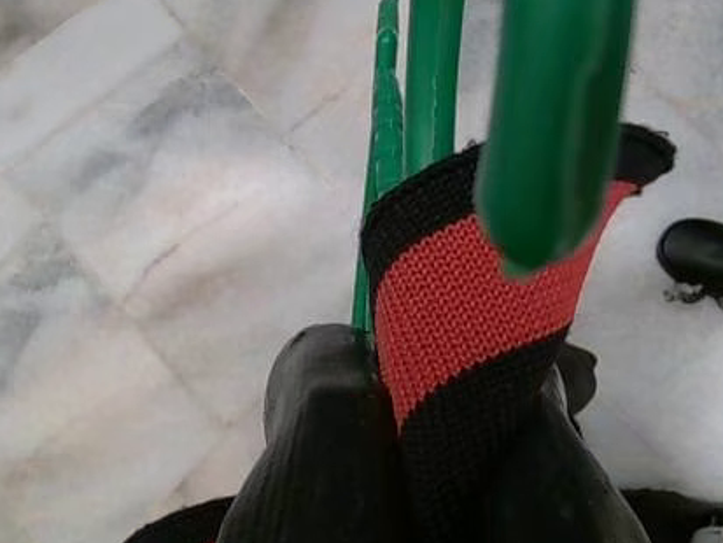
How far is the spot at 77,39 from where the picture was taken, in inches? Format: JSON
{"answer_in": 35.1}
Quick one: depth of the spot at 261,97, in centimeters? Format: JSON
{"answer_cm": 82.5}
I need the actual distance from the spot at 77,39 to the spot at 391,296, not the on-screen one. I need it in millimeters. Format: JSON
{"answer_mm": 947}
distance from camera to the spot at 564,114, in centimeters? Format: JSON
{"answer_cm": 7.0}
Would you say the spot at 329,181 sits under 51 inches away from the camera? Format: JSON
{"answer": true}
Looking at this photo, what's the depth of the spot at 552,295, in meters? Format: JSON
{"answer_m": 0.066}
